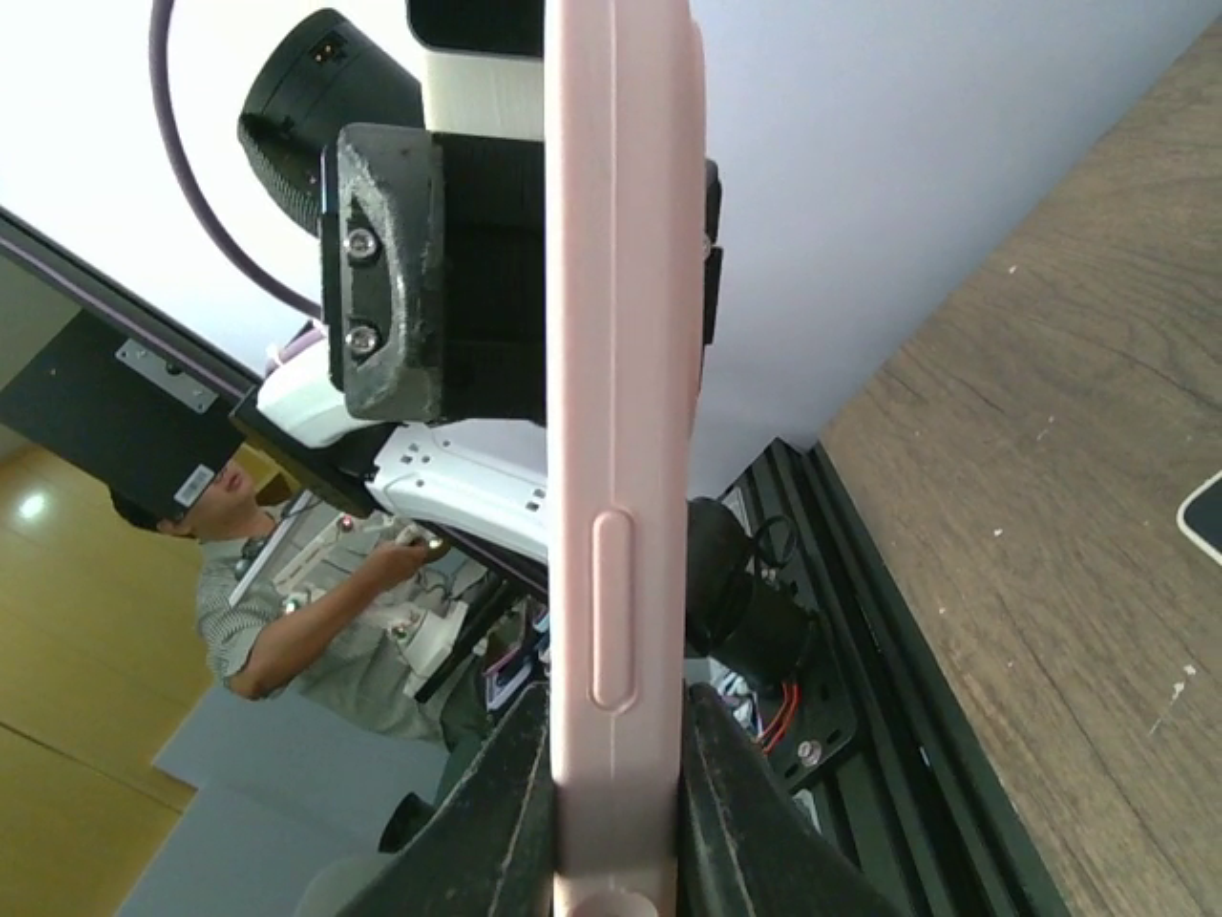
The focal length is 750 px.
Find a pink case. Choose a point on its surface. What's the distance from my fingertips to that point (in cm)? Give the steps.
Where the fingertips would meet: at (619, 727), depth ≈ 9.5 cm
Pink case: at (621, 58), depth ≈ 6.2 cm
Ahead = object depth - fingertip depth = 6.2 - 9.5 = -3.3 cm
Right of the fingertips ≈ 0.0 cm
Down from the fingertips ≈ -6.8 cm
Straight-line distance = √(ahead² + right² + down²) = √((-3.3)² + 0.0² + (-6.8)²) = 7.6 cm
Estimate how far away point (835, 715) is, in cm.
43.2
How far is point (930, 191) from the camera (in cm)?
66.8
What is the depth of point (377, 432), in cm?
53.2
